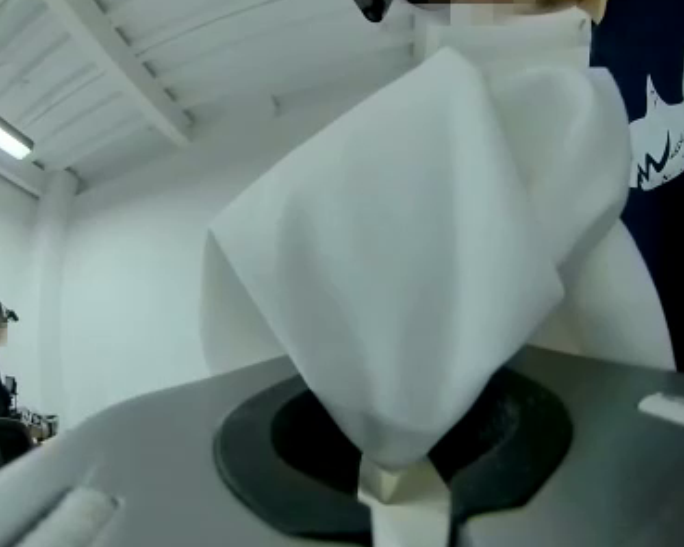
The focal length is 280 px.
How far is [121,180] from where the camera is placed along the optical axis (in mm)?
1856

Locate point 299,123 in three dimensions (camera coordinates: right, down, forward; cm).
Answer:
(-30.0, -94.3, 161.9)

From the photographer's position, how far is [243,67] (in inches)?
55.52

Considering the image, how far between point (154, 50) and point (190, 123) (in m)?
0.621

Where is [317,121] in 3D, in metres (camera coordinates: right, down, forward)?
(-0.176, -0.947, 1.594)

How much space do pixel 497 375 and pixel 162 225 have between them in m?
2.034

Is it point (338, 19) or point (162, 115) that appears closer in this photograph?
point (338, 19)

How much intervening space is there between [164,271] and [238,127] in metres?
1.053

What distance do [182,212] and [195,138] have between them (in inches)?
23.03

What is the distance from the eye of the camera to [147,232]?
169.5cm

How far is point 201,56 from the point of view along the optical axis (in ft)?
4.151

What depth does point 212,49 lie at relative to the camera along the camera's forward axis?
1.236 meters

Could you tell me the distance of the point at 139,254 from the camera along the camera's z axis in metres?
1.677

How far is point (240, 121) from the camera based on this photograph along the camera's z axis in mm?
1718

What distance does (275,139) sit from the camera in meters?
1.629

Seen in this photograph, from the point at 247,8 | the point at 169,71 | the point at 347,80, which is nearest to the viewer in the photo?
the point at 247,8

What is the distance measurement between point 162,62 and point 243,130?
0.684 meters

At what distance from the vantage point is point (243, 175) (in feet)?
5.321

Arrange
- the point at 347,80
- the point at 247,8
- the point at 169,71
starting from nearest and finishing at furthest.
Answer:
the point at 247,8, the point at 169,71, the point at 347,80

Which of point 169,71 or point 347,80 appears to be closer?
point 169,71

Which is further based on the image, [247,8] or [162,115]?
[162,115]

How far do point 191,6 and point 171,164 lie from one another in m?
1.078

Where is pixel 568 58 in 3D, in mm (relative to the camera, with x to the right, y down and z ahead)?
(1716, -1519, 1262)
